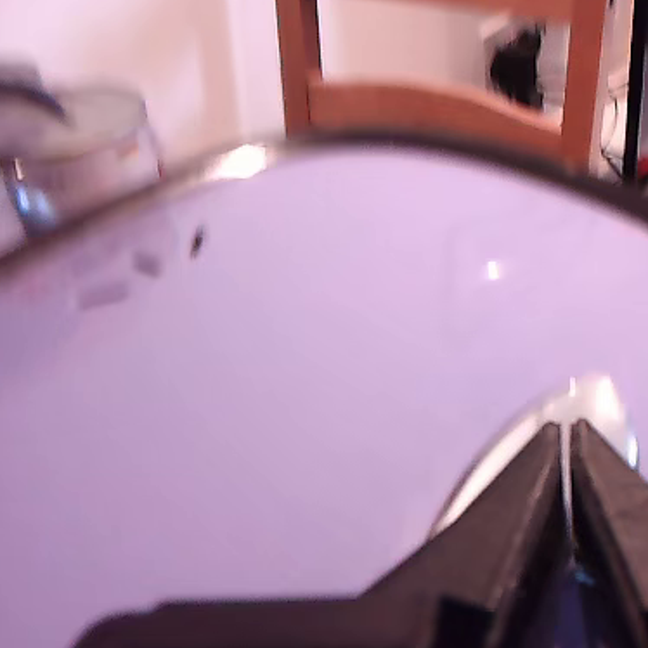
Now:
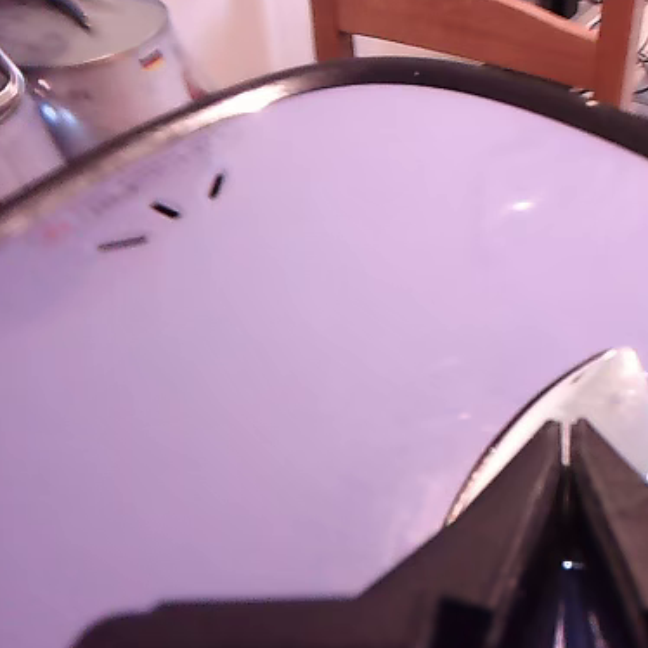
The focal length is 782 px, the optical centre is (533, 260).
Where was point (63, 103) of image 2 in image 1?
[37, 190]
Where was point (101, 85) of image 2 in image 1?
[75, 175]
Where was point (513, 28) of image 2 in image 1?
[480, 121]
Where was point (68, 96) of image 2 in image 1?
[42, 183]
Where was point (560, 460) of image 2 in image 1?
on the gripper
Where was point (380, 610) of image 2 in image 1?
on the gripper
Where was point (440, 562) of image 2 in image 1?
on the gripper
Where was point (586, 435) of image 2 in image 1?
on the gripper
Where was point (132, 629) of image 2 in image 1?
on the gripper
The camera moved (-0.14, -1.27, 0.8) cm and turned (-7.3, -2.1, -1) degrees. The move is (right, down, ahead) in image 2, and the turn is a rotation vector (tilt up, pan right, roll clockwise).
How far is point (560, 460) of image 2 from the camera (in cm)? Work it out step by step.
Same point in image 1: it moves with the camera, so can't triangulate
Depth ≈ 11.6 cm
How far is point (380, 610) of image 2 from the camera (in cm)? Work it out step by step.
Same point in image 1: it moves with the camera, so can't triangulate
Depth ≈ 5.8 cm
